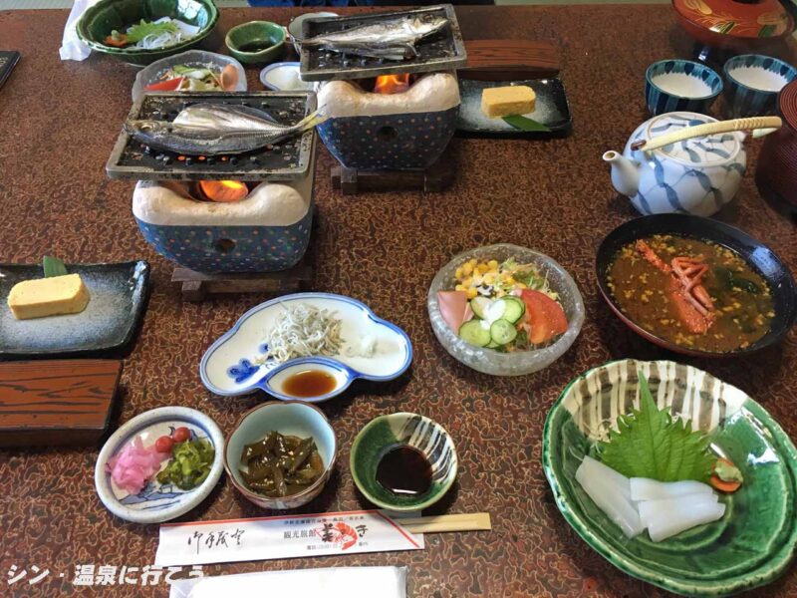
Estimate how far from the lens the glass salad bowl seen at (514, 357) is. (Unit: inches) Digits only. 25.9
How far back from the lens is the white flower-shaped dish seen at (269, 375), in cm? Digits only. 66.5
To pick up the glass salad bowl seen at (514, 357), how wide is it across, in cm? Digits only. 13.5
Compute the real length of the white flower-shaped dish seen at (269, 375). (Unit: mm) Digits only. 185
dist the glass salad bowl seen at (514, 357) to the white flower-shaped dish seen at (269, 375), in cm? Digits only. 21.0
